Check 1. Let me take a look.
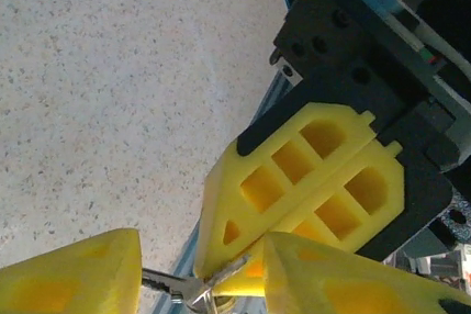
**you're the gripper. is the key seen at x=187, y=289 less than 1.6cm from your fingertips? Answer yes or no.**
No

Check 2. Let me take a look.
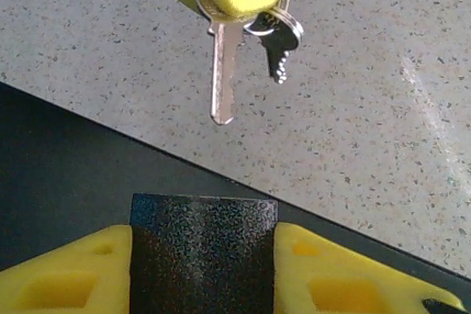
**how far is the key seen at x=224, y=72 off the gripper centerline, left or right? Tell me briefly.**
It comes to 0.5cm to the right.

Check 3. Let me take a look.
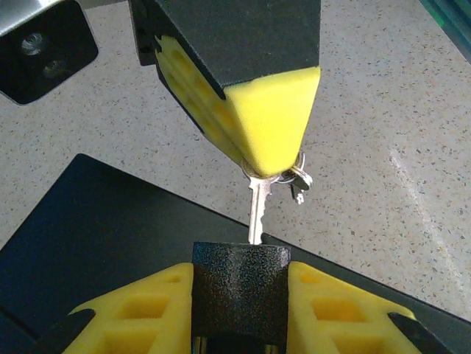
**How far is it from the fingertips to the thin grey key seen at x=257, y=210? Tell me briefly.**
It measures 2.5cm.

